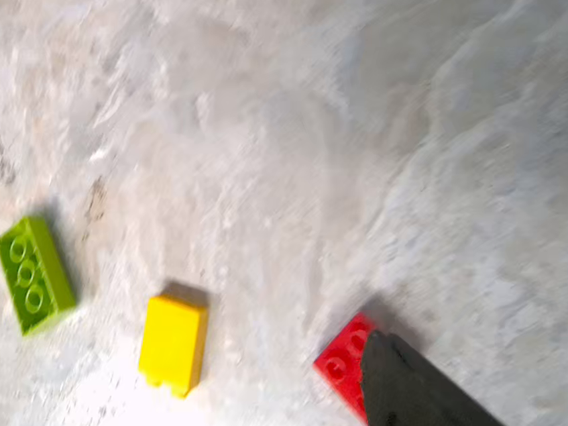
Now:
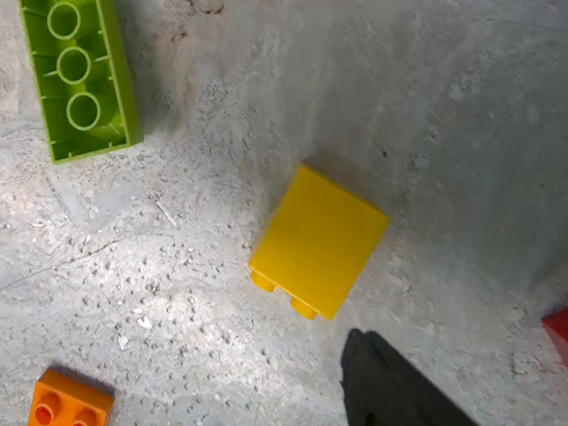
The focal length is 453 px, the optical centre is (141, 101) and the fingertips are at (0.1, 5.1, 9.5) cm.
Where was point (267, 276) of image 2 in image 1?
[153, 376]
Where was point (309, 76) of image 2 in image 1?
[153, 239]
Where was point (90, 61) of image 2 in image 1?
[33, 269]
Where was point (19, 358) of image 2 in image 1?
out of view
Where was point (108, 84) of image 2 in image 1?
[43, 279]
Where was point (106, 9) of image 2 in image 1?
[38, 235]
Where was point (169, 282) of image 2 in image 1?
[111, 402]
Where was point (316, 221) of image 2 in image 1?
[163, 327]
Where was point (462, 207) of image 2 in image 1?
[251, 293]
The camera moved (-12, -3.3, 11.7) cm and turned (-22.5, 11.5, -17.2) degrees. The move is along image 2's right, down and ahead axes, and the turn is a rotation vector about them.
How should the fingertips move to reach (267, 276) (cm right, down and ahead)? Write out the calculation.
Same point in image 1: (153, 376)
Lens distortion: small
Corrected for the turn = (153, 376) rotated by (22.5, -11.5, 17.2) degrees = (17, 157)
Parallax in x = 17 − 267 = -250 px
Pixels from centre = 17 − 141 = -124 px
Depth = (focal length × move right − pixels from centre × move ahead) ÷ parallax = (453 × (-12) − (-124) × 11.7) ÷ (-250) = (-5436 − (-1450.8)) ÷ (-250) = -3985.2 ÷ (-250) = 15.9 cm
Right of the camera ≈ 4.5 cm
Down from the camera ≈ 5.8 cm
Offset = (right, down, depth) − fingertips = (4.5, 5.8, 15.9) − (0.1, 5.1, 9.5) = (4.4, 0.7, 6.4) cm
Is that point where the fingertips would close? no
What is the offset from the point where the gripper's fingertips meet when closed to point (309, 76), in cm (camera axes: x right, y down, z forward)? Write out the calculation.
Same point in image 1: (153, 239)
Lens distortion: small
Corrected for the turn = (153, 239) rotated by (22.5, -11.5, 17.2) degrees = (48, 44)
Parallax in x = 48 − 309 = -261 px
Pixels from centre = 48 − 141 = -93 px
Depth = (focal length × move right − pixels from centre × move ahead) ÷ parallax = (453 × (-12) − (-93) × 11.7) ÷ (-261) = (-5436 − (-1088.1)) ÷ (-261) = -4347.9 ÷ (-261) = 16.7 cm
Right of the camera = (x − centre x) × depth ÷ focal length = (309 − 141) × 16.7 ÷ 453 = 6.2 cm
Down from the camera = (y − centre y) × depth ÷ focal length = (76 − 101) × 16.7 ÷ 453 = -0.9 cm
Offset = (right, down, depth) − fingertips = (6.2, -0.9, 16.7) − (0.1, 5.1, 9.5) = (6.1, -6.0, 7.2) cm
Is that point where the fingertips would close? no
